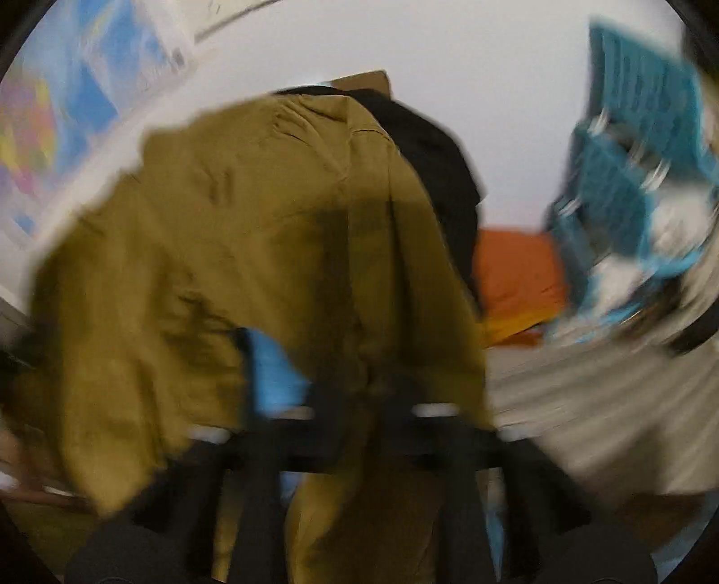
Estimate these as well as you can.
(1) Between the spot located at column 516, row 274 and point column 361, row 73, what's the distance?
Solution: approximately 49.5 centimetres
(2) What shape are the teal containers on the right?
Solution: Open, basket-like shapes
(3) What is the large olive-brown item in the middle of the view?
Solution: It is a piece of clothing that looks like a jacket.
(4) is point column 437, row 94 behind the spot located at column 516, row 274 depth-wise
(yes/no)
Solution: no
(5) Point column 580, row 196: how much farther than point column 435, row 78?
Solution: approximately 13.1 centimetres
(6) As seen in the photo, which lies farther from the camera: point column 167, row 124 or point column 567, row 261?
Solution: point column 567, row 261
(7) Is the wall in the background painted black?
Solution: No, it is whitish.
